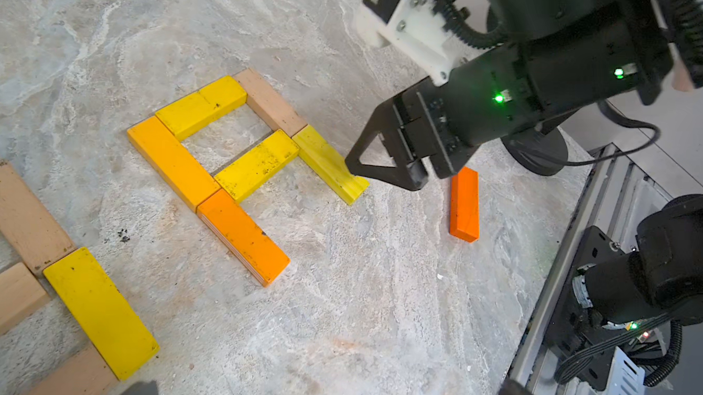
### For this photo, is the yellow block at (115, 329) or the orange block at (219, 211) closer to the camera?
yellow block

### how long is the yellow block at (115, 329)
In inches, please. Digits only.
3.5

